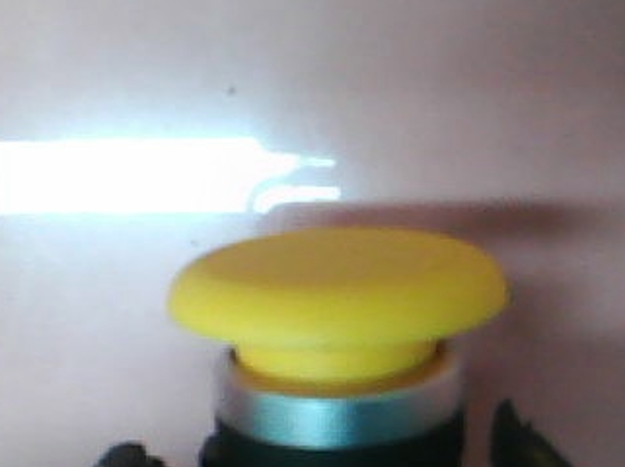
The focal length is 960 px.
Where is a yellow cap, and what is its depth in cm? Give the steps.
Location: (357, 304)
Opposite edges: (170, 306), (503, 306)
Apparent size = 503 - 170 = 333 px
Physical size ~ 3.8 cm
Depth = focal length * physical size / apparent size = 960 * 3.8 / 333 = 11.0 cm
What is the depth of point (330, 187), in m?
0.149
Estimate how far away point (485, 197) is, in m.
0.148
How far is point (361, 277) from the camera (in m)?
0.107
